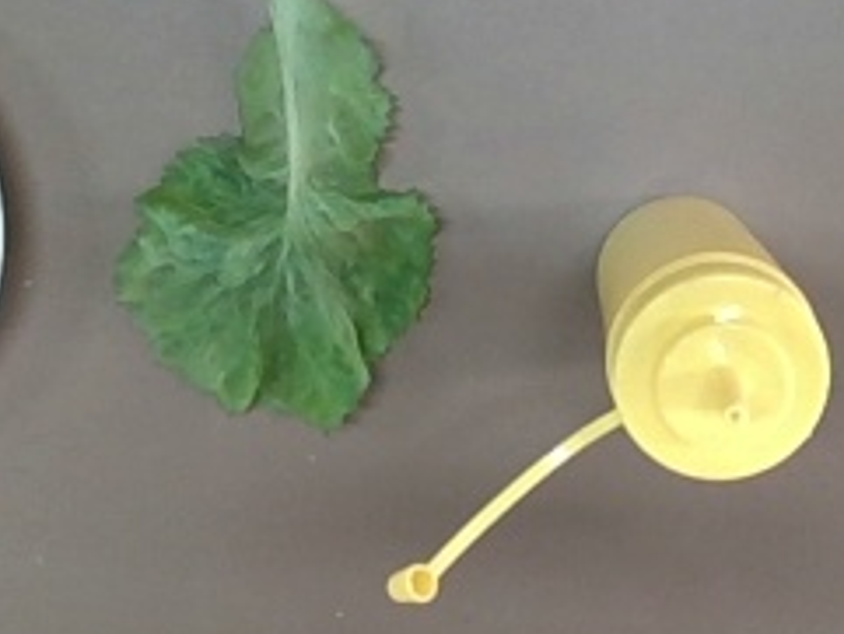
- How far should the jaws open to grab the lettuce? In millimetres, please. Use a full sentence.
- The real-world width of the lettuce is close to 111 millimetres.
